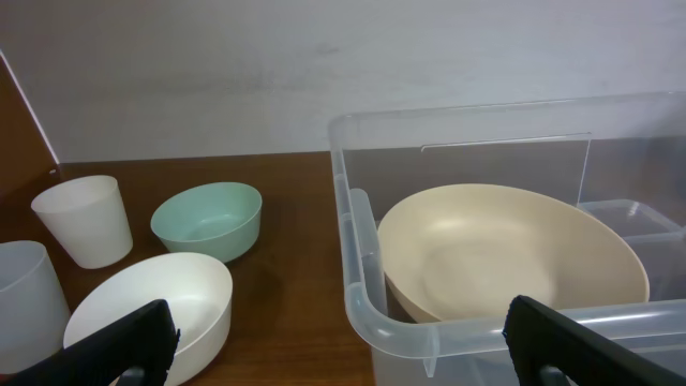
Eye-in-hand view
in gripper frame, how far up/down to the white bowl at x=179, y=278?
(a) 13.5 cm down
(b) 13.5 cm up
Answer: a
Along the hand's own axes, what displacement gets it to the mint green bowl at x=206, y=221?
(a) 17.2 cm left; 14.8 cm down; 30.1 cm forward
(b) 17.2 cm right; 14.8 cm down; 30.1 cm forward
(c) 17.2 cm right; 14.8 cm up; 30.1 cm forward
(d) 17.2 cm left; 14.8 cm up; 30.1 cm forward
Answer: a
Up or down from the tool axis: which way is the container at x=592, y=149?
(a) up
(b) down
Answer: b
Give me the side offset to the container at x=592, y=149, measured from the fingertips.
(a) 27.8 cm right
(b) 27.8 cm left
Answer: a
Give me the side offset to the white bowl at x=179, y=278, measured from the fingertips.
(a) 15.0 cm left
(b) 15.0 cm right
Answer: a
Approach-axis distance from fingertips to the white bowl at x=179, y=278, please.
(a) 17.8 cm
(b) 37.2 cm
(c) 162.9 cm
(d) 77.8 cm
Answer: a
